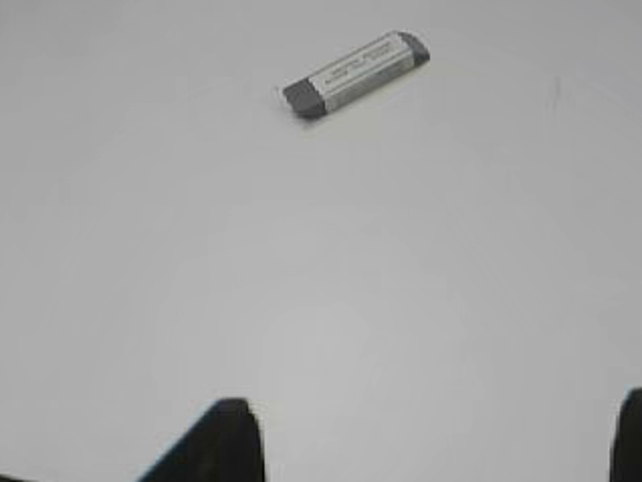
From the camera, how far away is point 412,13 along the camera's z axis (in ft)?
1.440

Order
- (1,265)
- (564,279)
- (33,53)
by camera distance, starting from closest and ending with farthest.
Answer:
(564,279) → (1,265) → (33,53)

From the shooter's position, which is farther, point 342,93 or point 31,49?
point 31,49

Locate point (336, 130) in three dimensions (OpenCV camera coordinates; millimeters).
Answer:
(6, -46, 414)

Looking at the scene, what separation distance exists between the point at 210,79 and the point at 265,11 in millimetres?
43

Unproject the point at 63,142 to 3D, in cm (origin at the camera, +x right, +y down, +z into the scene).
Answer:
(-10.5, -4.1, 43.1)

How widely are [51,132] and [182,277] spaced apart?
0.311 feet

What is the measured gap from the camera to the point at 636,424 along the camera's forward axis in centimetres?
10.4

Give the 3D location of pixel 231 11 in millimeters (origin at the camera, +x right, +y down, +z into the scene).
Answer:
(-39, -103, 455)

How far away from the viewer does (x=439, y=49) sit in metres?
0.427

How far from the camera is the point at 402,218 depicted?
388 mm

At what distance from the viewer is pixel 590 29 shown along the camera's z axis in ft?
1.377

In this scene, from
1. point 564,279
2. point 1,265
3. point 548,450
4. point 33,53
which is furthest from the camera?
point 33,53

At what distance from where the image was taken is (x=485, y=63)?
420 millimetres

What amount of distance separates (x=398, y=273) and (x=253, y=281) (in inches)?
2.19

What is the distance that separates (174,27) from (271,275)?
13.7 cm

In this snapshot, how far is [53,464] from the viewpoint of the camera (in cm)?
36.1

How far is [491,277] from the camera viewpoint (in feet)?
1.209

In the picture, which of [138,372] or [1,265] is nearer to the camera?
[138,372]

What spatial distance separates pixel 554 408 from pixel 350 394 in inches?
2.86

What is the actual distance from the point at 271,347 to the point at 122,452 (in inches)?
2.46

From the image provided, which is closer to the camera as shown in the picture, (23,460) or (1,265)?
(23,460)

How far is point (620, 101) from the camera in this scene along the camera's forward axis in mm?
399
